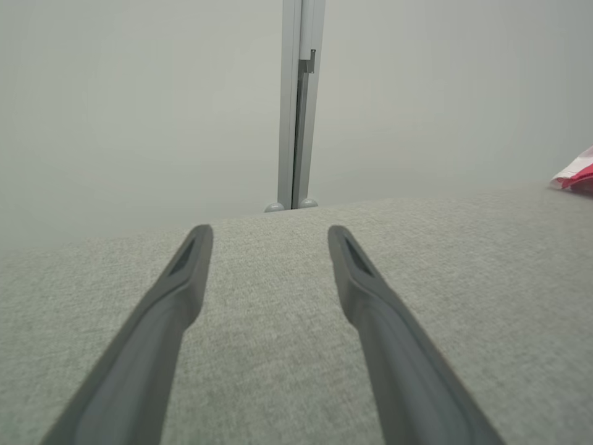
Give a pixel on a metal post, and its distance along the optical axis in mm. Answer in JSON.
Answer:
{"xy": [295, 105], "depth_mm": 492}

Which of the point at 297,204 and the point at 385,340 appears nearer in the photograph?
the point at 385,340

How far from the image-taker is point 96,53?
0.36 m

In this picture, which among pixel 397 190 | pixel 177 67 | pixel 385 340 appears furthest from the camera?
pixel 397 190

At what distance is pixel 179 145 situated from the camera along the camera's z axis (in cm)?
44.5

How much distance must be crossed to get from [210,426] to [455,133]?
70.7 centimetres

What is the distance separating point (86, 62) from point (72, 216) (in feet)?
0.72

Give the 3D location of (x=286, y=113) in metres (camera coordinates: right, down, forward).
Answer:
(-0.016, -0.179, 0.492)

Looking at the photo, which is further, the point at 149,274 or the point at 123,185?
the point at 123,185

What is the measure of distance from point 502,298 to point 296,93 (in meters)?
0.42

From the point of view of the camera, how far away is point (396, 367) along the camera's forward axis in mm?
61

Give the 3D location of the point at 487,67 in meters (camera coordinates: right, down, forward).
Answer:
(0.379, -0.308, 0.602)

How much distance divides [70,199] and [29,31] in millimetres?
219

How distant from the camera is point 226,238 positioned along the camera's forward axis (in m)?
0.22

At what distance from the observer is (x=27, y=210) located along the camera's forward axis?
0.40 meters

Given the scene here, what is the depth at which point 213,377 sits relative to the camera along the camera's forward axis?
11.5 centimetres

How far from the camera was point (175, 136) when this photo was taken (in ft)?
1.44

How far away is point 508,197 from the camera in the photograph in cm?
31.5
